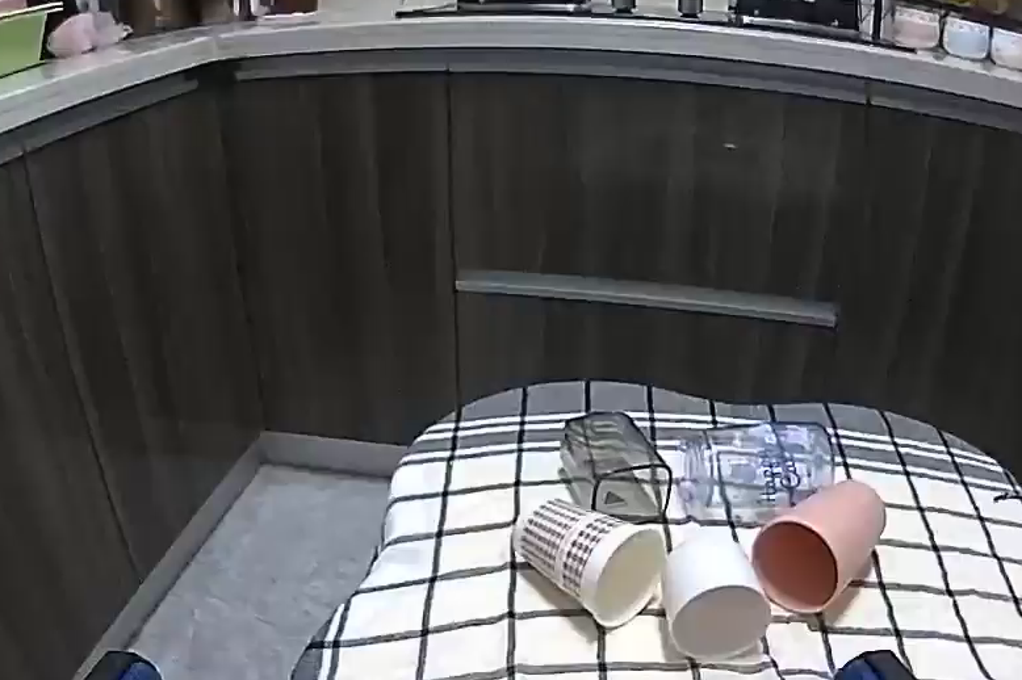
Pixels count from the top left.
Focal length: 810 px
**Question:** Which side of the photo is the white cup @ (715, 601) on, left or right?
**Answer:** right

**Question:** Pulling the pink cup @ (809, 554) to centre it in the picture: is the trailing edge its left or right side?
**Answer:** right

